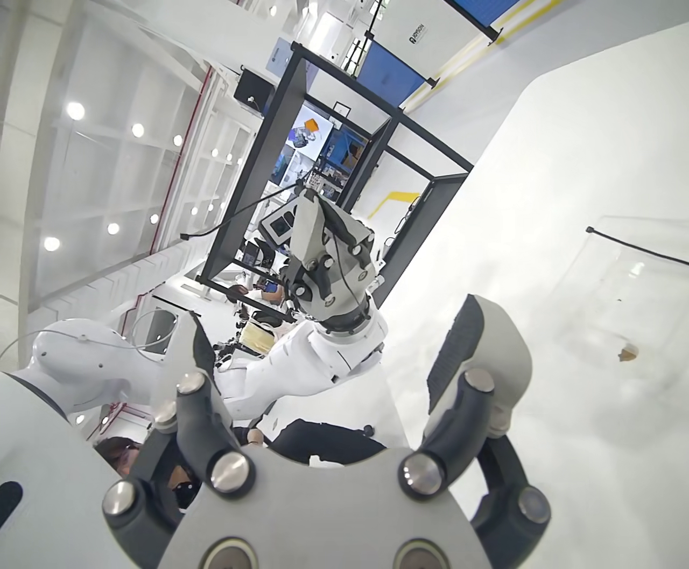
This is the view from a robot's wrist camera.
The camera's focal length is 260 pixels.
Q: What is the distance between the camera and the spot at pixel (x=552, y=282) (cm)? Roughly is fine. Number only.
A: 26
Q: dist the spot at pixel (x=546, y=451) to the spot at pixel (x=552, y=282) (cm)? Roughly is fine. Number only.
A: 16
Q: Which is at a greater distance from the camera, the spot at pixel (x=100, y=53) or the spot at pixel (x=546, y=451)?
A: spot at pixel (x=100, y=53)
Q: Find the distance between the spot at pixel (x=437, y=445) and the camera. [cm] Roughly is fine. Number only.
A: 6
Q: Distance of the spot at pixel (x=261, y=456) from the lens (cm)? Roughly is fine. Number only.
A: 6
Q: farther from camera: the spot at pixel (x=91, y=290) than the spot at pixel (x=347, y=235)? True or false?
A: True.
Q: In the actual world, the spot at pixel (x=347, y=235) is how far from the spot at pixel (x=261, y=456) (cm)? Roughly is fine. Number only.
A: 13
